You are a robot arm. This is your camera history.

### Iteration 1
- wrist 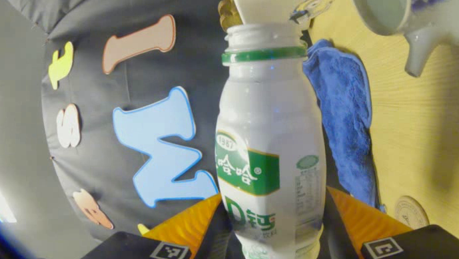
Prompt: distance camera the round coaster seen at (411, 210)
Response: 197 mm

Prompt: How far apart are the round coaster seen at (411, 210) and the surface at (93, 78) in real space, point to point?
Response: 961 mm

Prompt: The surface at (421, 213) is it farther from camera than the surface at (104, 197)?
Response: No


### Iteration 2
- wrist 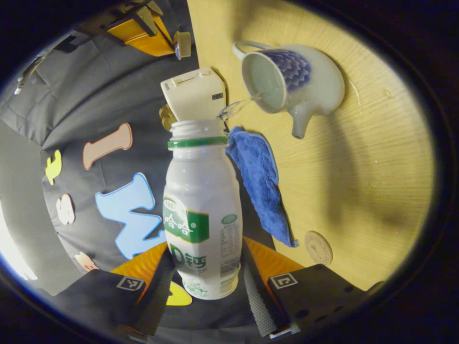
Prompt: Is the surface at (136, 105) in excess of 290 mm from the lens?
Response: Yes

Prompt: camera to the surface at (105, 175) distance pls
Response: 495 mm


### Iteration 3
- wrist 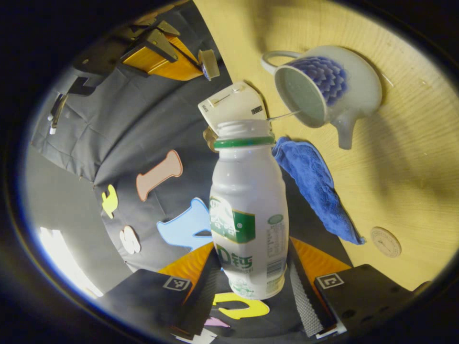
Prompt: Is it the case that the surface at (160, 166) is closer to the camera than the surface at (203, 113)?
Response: No

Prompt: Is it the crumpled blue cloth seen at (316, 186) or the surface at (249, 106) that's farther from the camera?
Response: The surface at (249, 106)

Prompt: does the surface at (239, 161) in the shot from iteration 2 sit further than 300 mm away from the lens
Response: Yes

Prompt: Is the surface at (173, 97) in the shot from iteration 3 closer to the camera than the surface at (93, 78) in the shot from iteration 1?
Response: Yes

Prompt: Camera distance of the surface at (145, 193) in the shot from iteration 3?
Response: 690 mm

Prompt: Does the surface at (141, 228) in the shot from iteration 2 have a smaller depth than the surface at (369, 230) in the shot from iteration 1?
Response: No

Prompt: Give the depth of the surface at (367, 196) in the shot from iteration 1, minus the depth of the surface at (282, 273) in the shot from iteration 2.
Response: 248 mm

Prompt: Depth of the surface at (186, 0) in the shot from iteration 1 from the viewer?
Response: 545 mm

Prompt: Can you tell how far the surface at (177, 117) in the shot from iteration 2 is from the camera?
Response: 392 mm

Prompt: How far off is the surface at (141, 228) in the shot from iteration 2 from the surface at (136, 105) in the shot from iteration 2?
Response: 605 mm

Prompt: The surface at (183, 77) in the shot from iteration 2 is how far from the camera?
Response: 309 mm

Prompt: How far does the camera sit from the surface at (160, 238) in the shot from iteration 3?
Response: 636 mm

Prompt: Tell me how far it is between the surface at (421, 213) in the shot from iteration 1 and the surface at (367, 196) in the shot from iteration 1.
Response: 153 mm

